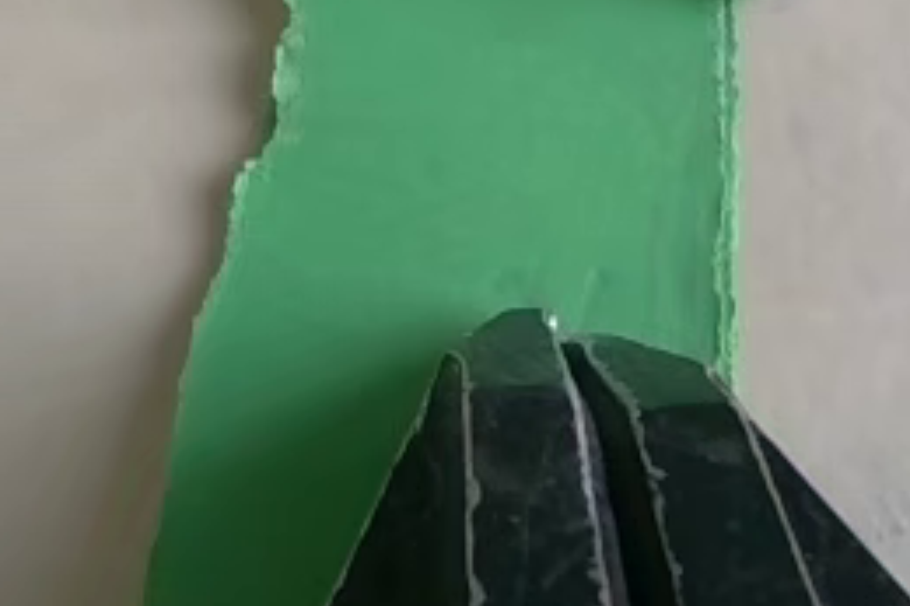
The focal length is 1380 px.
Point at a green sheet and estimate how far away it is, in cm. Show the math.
Location: (509, 54)
Edge pixels: (259, 158), (733, 268)
Size in pixels = √((733 - 259)² + (268 - 158)²) = 487 px
True size ≈ 3.9 cm
Depth = focal length · true size / size in pixels = 1380 · 3.9 / 487 = 11.1 cm
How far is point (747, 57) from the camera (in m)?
0.118
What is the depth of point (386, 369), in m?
0.105
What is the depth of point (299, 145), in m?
0.109
